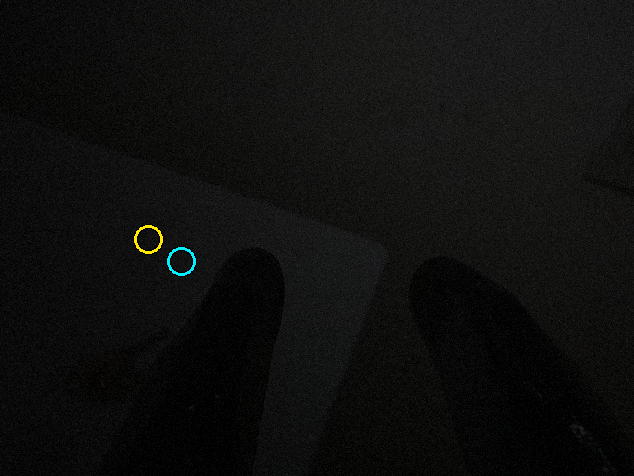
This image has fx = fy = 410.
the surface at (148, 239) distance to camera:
35.4 cm
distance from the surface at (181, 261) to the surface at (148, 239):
4.5 cm
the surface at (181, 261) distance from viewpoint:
33.4 cm
